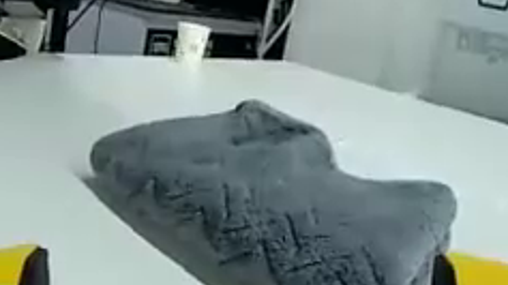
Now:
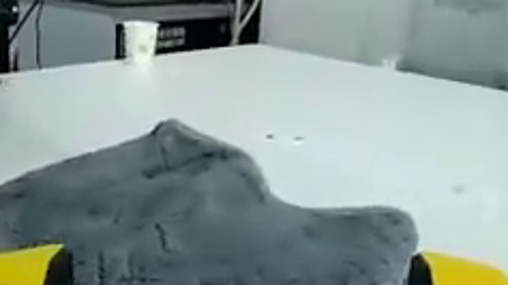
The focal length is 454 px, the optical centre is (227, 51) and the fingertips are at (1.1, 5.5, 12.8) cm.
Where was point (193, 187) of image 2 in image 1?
[281, 150]
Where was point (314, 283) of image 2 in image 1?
[390, 218]
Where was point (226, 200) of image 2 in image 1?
[309, 162]
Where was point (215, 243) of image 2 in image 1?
[308, 188]
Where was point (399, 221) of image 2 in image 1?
[447, 191]
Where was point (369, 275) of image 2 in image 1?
[429, 218]
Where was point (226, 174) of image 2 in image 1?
[306, 144]
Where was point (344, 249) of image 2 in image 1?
[406, 202]
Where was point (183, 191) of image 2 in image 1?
[272, 153]
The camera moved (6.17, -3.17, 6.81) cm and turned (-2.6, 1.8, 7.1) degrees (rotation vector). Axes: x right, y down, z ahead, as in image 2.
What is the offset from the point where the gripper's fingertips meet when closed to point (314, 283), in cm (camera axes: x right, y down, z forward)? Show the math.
In image 1: (390, 218)
Lens distortion: too large to triangulate
Estimated depth ≈ 19.2 cm
Right of the camera ≈ 4.1 cm
Down from the camera ≈ 11.0 cm
From the fingertips = (right, down, depth) − fingertips = (4.1, 11.0, 19.2) − (1.1, 5.5, 12.8) = (3.0, 5.5, 6.4) cm
Between the fingers? no
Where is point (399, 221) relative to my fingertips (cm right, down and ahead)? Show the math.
In image 1: (447, 191)
Lens distortion: significant, but it mostly cancels in the depth
With the camera's turn undone = (447, 191) rotated by (2.6, -1.8, -7.1) degrees = (441, 140)
Parallax in y = 140 − 221 = -81 px
Pixels from centre = 140 − 51 = 89 px
Depth = (focal length × move down − pixels from centre × move ahead) ÷ parallax = (454 × (-3.17) − 89 × 6.81) ÷ (-81) = (-1439.18 − 606.09) ÷ (-81) = -2045.27 ÷ (-81) = 25.3 cm
Right of the camera ≈ 10.7 cm
Down from the camera ≈ 10.5 cm
From the fingertips = (right, down, depth) − fingertips = (10.7, 10.5, 25.3) − (1.1, 5.5, 12.8) = (9.6, 5.0, 12.5) cm
Between the fingers? no
